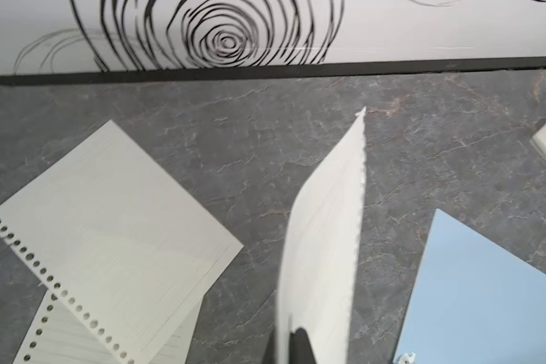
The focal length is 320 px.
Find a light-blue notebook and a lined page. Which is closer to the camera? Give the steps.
Light-blue notebook: pixel (505, 358), depth ≈ 35.9 cm
Lined page: pixel (104, 225), depth ≈ 32.5 cm
Comparison: 32.5 < 35.9
Closer: lined page
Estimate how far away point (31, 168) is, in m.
0.332
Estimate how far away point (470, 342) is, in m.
0.356
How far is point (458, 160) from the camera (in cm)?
44.3
